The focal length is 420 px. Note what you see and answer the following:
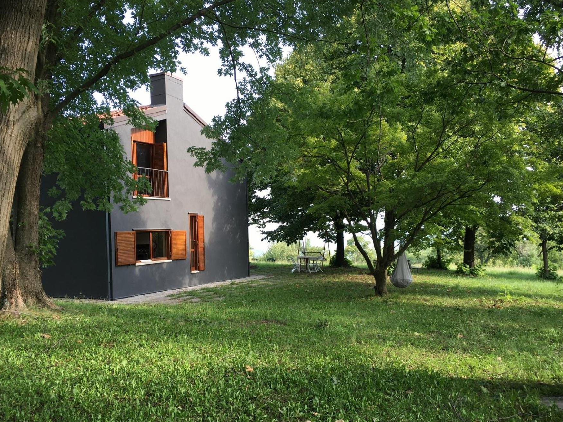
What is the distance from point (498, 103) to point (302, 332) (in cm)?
455

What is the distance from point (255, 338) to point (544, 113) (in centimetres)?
1273

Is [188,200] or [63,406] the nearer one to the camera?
[63,406]

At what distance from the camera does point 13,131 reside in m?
2.45

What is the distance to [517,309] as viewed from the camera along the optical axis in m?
10.1

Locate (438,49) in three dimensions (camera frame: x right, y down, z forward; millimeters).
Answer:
(4211, -4327, 11697)

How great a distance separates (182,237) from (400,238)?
7.41 metres

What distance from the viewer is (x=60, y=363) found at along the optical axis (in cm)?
460

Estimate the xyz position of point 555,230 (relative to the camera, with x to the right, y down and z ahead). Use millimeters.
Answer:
(12182, 861, 19363)

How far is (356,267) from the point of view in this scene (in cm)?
2376

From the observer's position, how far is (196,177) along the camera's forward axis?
16.0 metres

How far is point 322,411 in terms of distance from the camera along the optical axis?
3625mm

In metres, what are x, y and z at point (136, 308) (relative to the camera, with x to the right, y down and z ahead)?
(-3.20, 2.17, 9.22)

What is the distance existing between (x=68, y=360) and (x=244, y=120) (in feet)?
21.1

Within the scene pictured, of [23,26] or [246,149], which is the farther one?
[246,149]

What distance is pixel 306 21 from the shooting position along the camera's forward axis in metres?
7.76

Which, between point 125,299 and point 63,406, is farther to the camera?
point 125,299

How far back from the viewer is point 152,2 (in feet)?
25.2

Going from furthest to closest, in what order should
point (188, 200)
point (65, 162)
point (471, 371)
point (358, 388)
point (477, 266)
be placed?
1. point (477, 266)
2. point (188, 200)
3. point (65, 162)
4. point (471, 371)
5. point (358, 388)

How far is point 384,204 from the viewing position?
1084 cm

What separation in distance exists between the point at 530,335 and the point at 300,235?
50.8ft

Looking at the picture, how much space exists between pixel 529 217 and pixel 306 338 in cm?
1539

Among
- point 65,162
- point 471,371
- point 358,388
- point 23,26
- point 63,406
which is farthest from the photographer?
point 65,162
